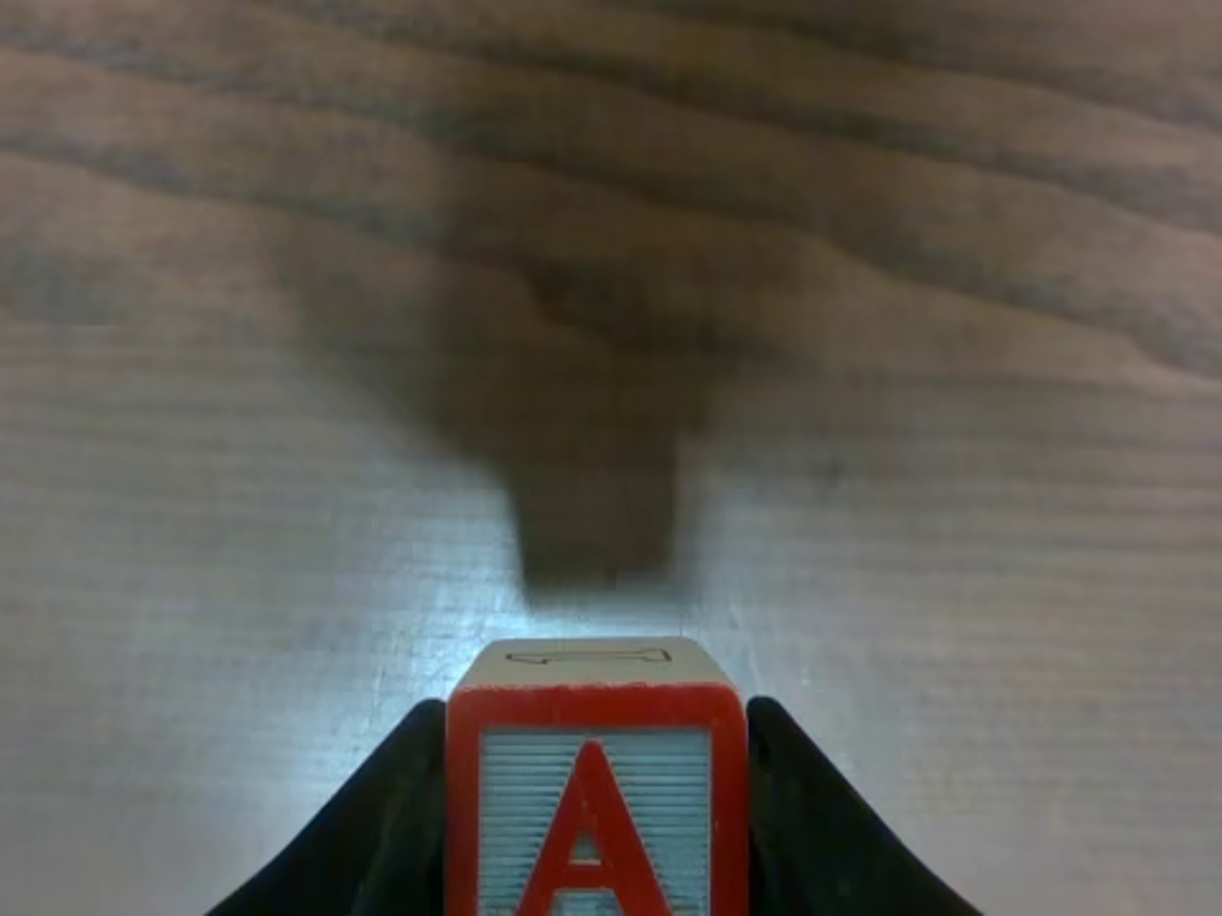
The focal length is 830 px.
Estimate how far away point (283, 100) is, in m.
0.115
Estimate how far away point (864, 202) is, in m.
0.120
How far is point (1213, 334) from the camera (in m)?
0.125
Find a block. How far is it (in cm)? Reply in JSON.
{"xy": [594, 723], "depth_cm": 8.0}
